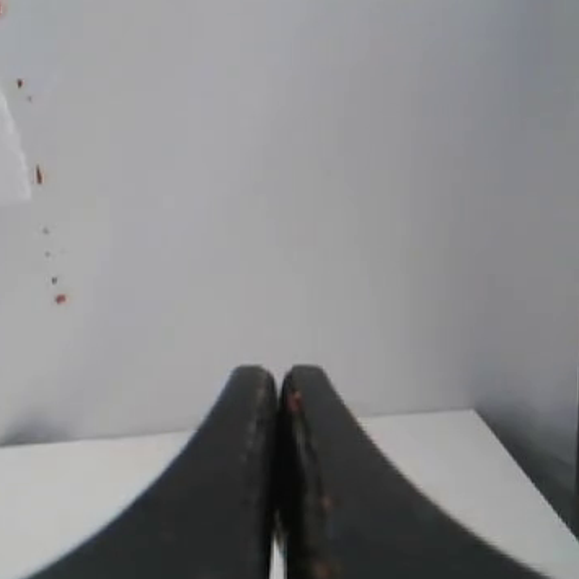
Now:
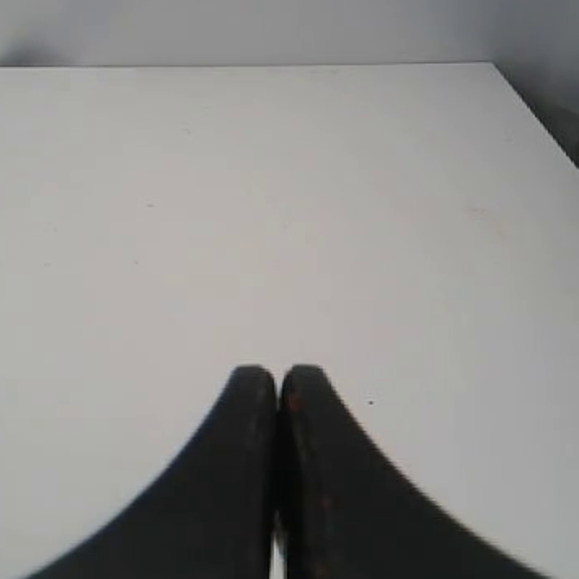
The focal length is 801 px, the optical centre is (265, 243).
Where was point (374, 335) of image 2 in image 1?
out of view
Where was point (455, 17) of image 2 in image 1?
[432, 371]
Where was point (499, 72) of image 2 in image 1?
[482, 419]
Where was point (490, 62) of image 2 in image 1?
[471, 409]
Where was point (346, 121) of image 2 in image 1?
hidden
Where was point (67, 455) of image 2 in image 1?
out of view
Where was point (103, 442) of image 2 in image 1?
out of view
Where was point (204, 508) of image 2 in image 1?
on the gripper
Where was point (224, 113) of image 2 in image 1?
hidden
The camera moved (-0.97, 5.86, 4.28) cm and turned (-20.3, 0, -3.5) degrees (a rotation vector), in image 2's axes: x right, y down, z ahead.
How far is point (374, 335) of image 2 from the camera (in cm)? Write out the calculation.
Match in image 1: out of view, so can't triangulate
Estimated depth ≈ 41.5 cm
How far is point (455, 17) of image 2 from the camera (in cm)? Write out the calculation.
Match in image 1: (432, 371)
Lens distortion: small
Without the rotation = (432, 371) rotated by (20.3, 0, 3.5) degrees = (433, 94)
Parallax in y = 94 − 17 = 77 px
Pixels from centre = 94 − 243 = -149 px
Depth = (focal length × move down − pixels from centre × move ahead) / parallax = (801 × 5.86 − (-149) × 4.28) / 77 = (4693.86 − (-637.72)) / 77 = 5331.58 / 77 = 69.2 cm
